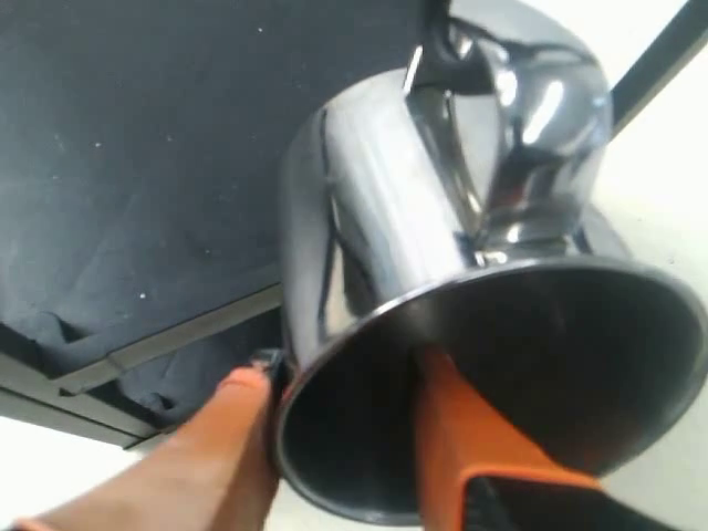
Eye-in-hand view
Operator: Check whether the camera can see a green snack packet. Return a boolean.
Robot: false
